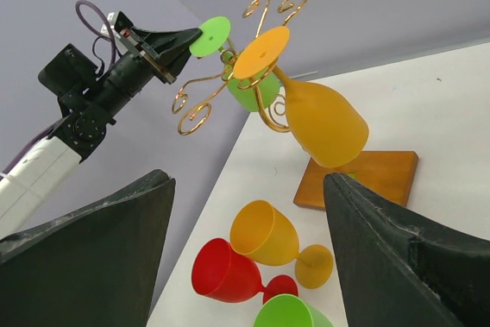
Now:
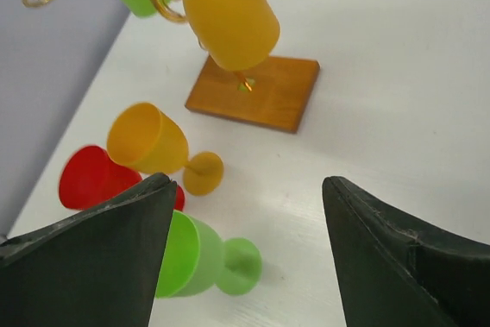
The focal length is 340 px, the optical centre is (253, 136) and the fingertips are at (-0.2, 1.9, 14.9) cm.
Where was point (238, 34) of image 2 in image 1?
[332, 137]
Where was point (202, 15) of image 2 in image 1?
[301, 127]
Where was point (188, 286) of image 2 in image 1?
out of view
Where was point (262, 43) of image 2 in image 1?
[354, 142]
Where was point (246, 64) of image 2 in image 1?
[342, 161]
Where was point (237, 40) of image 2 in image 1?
[332, 142]
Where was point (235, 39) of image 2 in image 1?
[330, 141]
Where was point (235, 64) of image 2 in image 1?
[332, 162]
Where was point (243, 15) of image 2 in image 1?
[334, 122]
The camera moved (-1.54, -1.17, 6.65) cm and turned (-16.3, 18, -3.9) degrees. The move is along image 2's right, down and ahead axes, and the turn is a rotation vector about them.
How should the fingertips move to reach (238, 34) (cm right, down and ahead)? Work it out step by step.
In image 1: (332, 137)
Lens distortion: small
With the camera's turn undone = (332, 137) rotated by (16.3, -18, 3.9) degrees = (227, 40)
Disparity in x = 227 − 238 = -11 px
Pixels from centre = 227 − 253 = -26 px
Depth = (focal length × move right − pixels from centre × move ahead) / disparity = (340 × (-1.54) − (-26) × 6.65) / (-11) = (-523.6 − (-172.9)) / (-11) = -350.7 / (-11) = 31.9 cm
Right of the camera = (x − centre x) × depth / focal length = (238 − 253) × 31.9 / 340 = -1.4 cm
Down from the camera = (y − centre y) × depth / focal length = (34 − 136) × 31.9 / 340 = -9.6 cm
From the fingertips = (right, down, depth) − fingertips = (-1.4, -9.6, 31.9) − (-0.2, 1.9, 14.9) = (-1.2, -11.5, 17.0) cm
Would closing now pinch that exact spot? no
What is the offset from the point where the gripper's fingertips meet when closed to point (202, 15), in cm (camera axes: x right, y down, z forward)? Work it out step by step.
In image 1: (301, 127)
Lens distortion: small, but there's too little parallax to triangulate reliably
Depth ≈ 31.3 cm
Right of the camera = (x − centre x) × depth / focal length = (202 − 253) × 31.3 / 340 = -4.7 cm
Down from the camera = (y − centre y) × depth / focal length = (15 − 136) × 31.3 / 340 = -11.1 cm
From the fingertips = (right, down, depth) − fingertips = (-4.7, -11.1, 31.3) − (-0.2, 1.9, 14.9) = (-4.5, -13.0, 16.4) cm
Would closing now pinch that exact spot? no
